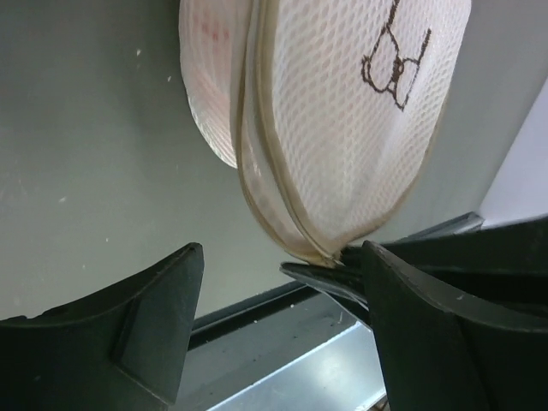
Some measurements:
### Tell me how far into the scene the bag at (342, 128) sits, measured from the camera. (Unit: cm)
13.8

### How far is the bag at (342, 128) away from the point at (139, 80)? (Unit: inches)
4.7

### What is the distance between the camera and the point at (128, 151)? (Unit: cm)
20.0

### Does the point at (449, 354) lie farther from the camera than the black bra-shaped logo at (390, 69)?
No.

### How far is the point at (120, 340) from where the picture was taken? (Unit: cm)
7.5

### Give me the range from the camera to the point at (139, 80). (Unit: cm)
18.4

